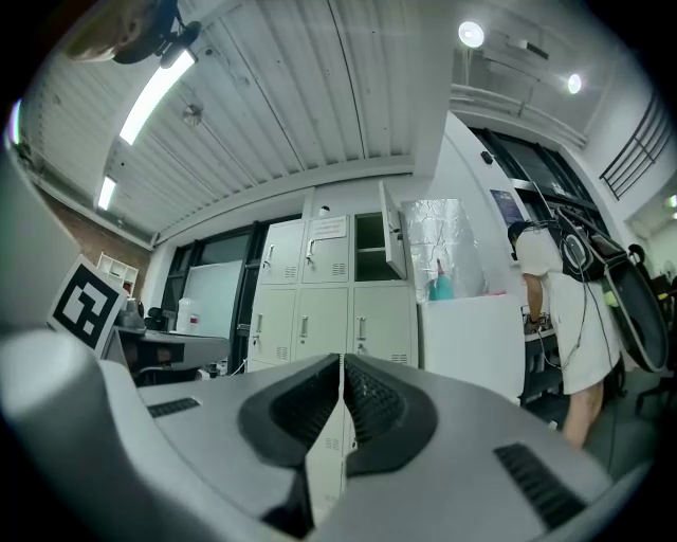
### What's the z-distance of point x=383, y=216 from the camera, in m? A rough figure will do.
I'd say 0.62 metres.

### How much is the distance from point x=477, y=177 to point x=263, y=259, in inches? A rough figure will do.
I get 92 inches.

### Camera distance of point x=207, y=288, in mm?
I'd estimate 2093 millimetres.

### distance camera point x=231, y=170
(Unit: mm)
Roughly 1613 millimetres from the viewpoint.

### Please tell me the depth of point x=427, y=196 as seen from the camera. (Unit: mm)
1395 millimetres or so.

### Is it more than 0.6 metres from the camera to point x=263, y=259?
Yep.

